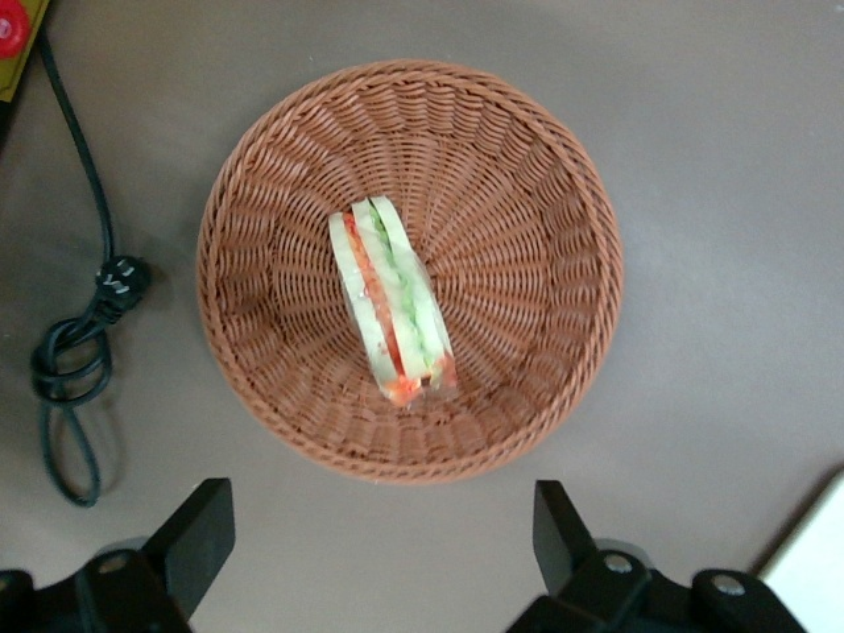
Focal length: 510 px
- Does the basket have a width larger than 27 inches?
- No
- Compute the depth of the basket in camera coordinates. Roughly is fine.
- The basket sits 15 inches from the camera.
